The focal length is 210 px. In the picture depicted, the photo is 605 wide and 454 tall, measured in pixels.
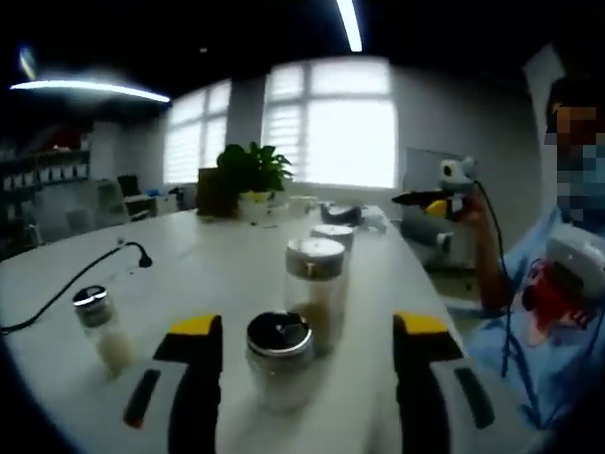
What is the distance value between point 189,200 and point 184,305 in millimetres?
3483

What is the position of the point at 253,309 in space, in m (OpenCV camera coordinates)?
(-0.072, 0.121, 0.283)

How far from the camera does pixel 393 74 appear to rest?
6.346ft

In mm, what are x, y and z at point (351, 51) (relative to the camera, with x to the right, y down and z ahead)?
(632, -2353, 1995)

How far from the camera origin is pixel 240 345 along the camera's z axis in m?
0.21

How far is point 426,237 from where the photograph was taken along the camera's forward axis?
155.3 cm

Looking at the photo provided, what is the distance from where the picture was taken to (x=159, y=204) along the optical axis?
2488 millimetres

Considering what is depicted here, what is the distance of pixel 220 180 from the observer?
93.8 cm

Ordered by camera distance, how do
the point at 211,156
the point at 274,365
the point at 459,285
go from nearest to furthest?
the point at 274,365, the point at 459,285, the point at 211,156

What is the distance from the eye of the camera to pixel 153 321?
210 millimetres

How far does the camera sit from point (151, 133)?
11.173ft

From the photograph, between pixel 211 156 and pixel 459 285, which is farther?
pixel 211 156

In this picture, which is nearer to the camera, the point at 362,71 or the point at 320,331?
the point at 320,331

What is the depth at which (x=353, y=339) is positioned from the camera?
0.739 ft

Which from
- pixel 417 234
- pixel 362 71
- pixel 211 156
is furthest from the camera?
pixel 211 156

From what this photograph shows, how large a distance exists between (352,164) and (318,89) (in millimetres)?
1114

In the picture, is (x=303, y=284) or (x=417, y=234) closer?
(x=303, y=284)

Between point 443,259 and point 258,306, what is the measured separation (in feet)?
4.66

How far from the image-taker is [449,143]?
6.274ft

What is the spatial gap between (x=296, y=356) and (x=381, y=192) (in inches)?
95.03

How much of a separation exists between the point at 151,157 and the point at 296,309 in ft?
16.16

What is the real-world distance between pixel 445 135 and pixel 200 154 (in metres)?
3.65

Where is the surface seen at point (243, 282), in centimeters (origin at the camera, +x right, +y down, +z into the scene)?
(-10.8, 10.2, 36.1)
